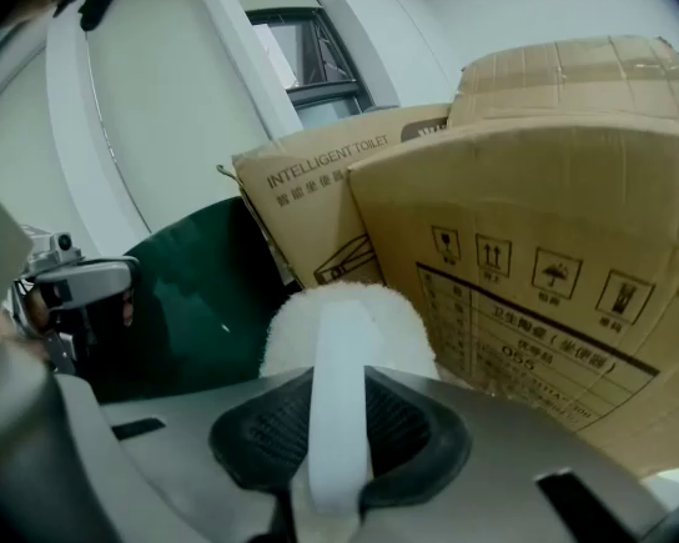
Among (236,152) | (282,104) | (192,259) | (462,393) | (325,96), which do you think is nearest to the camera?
(462,393)

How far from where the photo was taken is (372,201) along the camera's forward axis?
0.258 m

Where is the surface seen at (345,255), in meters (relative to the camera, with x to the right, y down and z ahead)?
(0.010, -0.030, 0.352)

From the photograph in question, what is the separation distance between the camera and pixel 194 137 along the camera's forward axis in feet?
2.252

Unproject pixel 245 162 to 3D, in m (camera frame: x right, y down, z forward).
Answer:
(-0.137, -0.156, 0.236)

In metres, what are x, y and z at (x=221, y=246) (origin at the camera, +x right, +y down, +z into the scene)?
(-0.227, -0.047, 0.332)

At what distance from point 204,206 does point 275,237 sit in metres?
0.813

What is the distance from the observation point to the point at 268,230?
287 mm

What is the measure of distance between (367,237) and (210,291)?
12.26 inches

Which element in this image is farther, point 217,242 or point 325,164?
point 217,242

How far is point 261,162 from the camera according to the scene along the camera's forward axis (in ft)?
0.797

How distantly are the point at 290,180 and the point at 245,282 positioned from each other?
22.7 cm

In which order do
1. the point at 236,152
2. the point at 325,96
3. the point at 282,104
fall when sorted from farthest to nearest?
the point at 325,96 > the point at 236,152 > the point at 282,104

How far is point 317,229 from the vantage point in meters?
0.312

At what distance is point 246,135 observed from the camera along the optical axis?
80.3 cm

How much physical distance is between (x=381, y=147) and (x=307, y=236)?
0.213 meters

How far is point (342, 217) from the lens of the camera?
0.321 metres

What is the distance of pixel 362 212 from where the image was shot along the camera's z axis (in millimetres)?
309

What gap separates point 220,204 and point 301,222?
0.186m

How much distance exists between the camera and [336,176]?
290mm

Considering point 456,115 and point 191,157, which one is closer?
point 456,115

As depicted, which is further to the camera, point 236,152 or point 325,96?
point 325,96

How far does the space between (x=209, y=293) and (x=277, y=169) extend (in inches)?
9.71
